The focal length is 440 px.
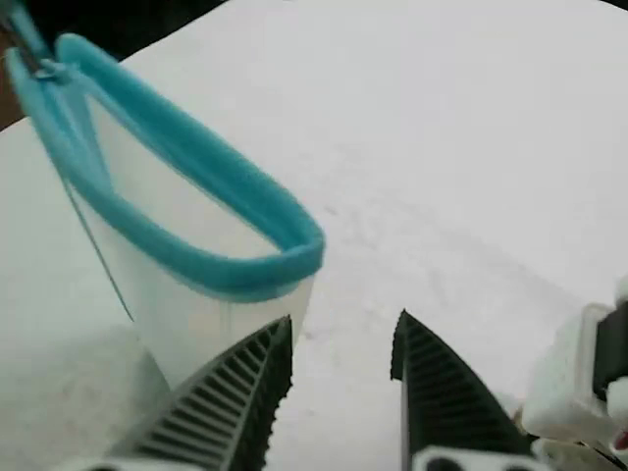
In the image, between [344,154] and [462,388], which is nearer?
[462,388]

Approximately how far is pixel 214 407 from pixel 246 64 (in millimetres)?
463

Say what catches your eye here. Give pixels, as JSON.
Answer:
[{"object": "white pouch wall", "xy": [172, 285]}]

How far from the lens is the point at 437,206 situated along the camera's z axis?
364mm

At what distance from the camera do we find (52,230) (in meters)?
0.370

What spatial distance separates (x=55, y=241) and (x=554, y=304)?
38.4 centimetres

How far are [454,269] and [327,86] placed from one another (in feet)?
0.793

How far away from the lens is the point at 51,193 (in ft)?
1.290

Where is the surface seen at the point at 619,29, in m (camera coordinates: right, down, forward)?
(0.338, -0.229, 0.489)

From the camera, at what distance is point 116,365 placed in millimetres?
300

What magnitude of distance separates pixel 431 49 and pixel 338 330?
1.129 feet

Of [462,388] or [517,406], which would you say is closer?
[462,388]

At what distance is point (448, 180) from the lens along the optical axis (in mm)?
380

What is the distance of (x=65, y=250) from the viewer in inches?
14.05

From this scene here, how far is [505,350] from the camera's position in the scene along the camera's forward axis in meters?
0.292

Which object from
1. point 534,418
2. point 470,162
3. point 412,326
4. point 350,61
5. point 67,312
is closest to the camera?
point 412,326

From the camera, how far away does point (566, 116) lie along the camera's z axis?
1.363ft

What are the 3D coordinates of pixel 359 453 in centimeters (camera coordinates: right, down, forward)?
(2.6, 12.8, 26.1)
